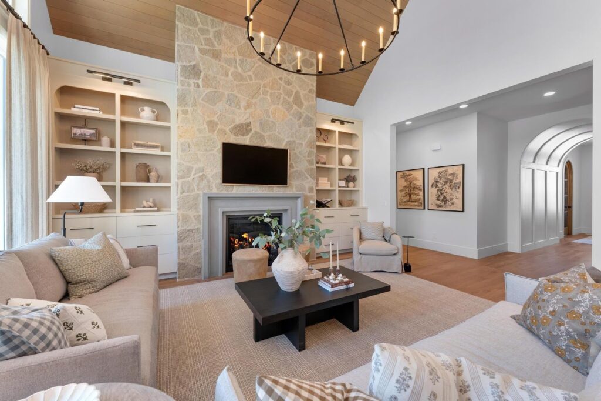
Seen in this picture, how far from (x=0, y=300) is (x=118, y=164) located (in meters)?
2.74

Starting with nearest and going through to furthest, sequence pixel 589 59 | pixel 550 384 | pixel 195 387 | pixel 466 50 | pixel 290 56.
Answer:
pixel 550 384
pixel 195 387
pixel 589 59
pixel 466 50
pixel 290 56

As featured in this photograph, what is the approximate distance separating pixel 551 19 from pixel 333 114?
3276 millimetres

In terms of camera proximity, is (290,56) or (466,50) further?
(290,56)

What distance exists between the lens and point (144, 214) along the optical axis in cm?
337

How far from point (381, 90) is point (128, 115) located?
14.8 feet

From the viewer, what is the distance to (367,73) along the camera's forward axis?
523 centimetres

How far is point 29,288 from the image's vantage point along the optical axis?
1336 millimetres

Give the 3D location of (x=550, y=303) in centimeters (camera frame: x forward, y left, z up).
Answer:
(130, -131, -54)

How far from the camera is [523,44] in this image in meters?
2.99

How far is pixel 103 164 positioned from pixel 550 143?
27.5ft

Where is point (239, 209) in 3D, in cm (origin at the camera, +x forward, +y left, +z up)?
(386, 95, -14)

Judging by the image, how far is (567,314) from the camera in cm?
120

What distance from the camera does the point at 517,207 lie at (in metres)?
5.13

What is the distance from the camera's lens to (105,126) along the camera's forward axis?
3.56m

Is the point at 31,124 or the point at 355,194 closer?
the point at 31,124

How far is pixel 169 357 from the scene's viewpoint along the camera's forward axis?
1.81m

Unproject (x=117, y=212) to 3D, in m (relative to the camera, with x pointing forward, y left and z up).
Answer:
(3.34, 2.46, -0.16)

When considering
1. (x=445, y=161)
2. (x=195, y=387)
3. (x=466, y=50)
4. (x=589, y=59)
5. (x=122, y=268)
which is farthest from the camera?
(x=445, y=161)

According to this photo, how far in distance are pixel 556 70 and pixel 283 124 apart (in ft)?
11.4

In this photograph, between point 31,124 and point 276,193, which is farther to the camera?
point 276,193

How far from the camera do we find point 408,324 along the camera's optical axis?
7.39ft

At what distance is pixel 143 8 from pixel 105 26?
575 millimetres
